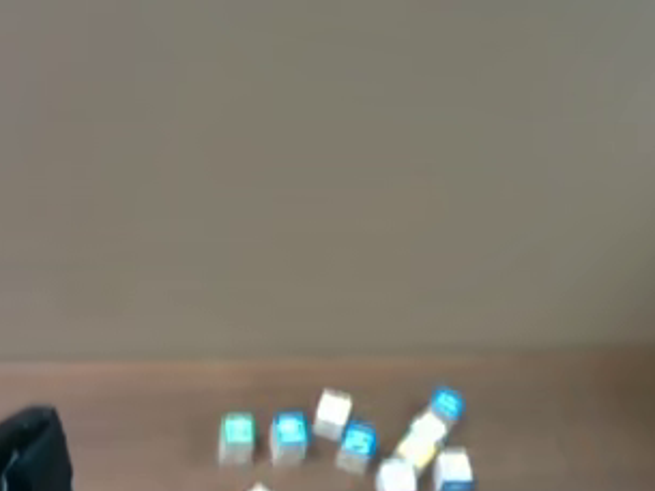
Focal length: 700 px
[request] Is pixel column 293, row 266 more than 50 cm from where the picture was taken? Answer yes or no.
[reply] yes
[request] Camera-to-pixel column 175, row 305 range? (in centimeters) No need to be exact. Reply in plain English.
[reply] The photo places pixel column 175, row 305 at a depth of 74 cm.
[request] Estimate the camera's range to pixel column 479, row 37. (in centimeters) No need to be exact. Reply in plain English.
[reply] The scene depth at pixel column 479, row 37 is 60 cm.
